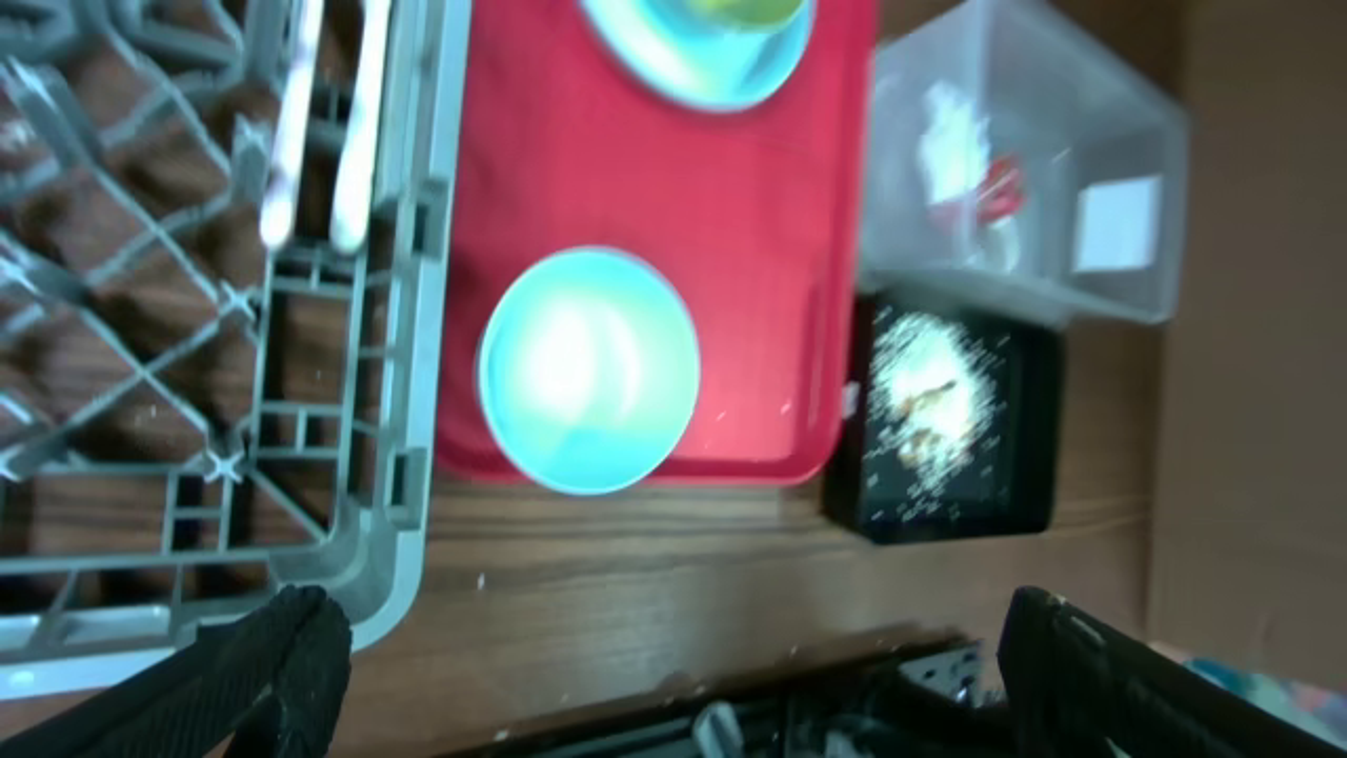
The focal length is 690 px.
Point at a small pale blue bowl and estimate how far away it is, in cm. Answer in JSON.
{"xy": [586, 358], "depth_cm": 36.5}
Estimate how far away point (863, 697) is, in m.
0.482
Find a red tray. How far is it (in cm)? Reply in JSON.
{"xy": [596, 167], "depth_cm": 38.0}
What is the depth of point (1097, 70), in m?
0.503
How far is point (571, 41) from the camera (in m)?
0.368
